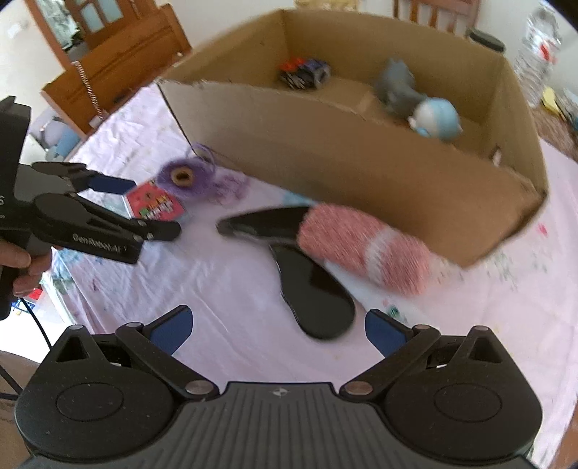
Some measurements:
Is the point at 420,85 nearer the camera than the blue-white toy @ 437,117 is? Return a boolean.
False
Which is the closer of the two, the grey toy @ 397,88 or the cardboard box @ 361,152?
cardboard box
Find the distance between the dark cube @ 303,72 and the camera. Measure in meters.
0.284
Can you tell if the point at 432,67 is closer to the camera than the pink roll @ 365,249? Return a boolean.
False
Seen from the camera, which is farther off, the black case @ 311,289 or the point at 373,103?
point at 373,103
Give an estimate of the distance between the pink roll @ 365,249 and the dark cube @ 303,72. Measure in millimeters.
264
